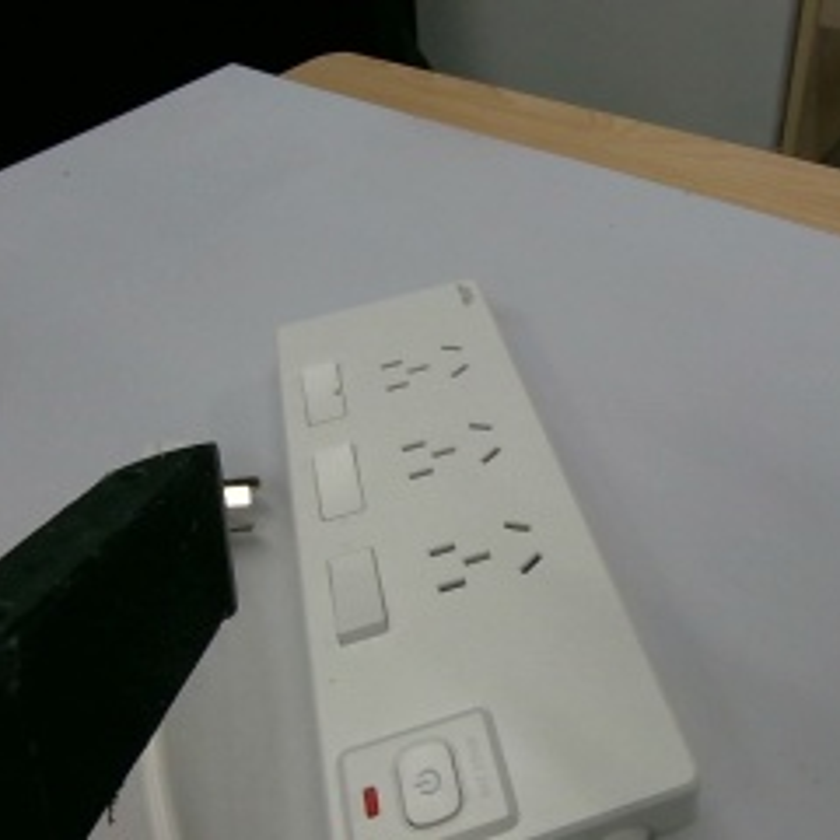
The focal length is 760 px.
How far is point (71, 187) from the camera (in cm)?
47.1
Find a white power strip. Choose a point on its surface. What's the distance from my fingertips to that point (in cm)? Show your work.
Where the fingertips would meet: pixel (570, 464), depth: about 11.2 cm
White power strip: pixel (498, 726), depth: about 18.3 cm
Forward = object depth - fingertip depth = 18.3 - 11.2 = 7.1 cm
Right of the fingertips: about -1.1 cm
Down from the fingertips: about 6.8 cm
Total distance = sqrt(forward^2 + right^2 + down^2) = sqrt(7.1^2 + (-1.1)^2 + 6.8^2) = 9.9 cm
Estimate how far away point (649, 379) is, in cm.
29.8
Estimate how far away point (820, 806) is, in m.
0.19
